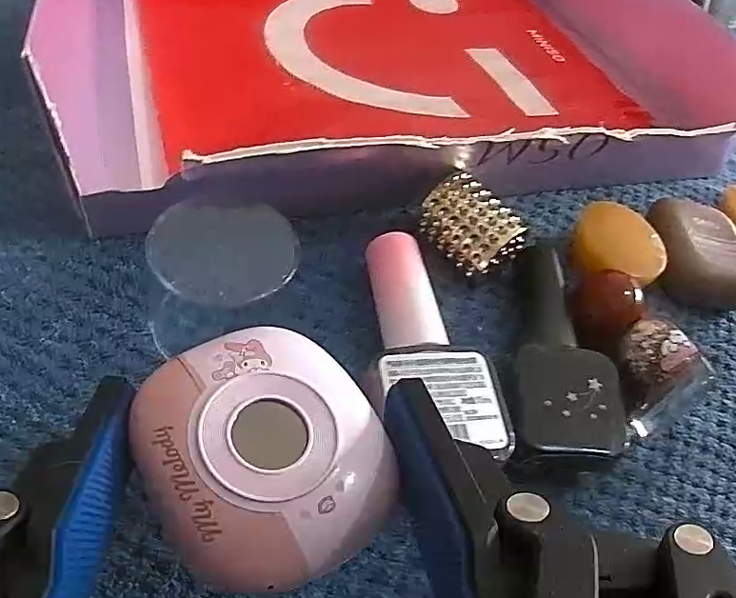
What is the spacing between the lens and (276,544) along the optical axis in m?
0.091

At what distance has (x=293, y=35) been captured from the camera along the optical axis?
10.67 inches

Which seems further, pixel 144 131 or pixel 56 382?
pixel 144 131

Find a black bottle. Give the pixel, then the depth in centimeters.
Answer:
[559,387], 14.9 centimeters

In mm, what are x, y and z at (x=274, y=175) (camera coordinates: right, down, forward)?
(-26, -35, 161)

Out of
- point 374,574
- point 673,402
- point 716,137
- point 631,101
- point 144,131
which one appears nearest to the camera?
point 374,574

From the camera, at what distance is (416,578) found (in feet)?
0.424

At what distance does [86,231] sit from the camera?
16.6 cm

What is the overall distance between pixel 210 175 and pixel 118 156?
6.6 centimetres

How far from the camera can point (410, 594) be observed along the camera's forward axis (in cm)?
12.6

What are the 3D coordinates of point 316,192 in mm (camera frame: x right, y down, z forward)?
(-15, -32, 177)

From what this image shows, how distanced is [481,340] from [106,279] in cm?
11.4

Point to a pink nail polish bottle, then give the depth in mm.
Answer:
(420, 320), 157 mm

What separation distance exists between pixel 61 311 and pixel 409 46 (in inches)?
8.73

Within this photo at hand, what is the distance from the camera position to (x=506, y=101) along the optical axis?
0.269 meters

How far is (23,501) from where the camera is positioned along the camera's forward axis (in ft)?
0.230

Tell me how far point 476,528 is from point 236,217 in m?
0.099

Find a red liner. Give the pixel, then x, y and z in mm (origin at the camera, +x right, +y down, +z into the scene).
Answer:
(391, 50), at (15, -124, 279)

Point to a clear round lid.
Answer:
(220, 253)

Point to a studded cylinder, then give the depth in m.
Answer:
[473, 226], 0.179 m

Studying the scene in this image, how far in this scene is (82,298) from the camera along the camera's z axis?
6.09 inches

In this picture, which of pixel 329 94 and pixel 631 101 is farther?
pixel 631 101
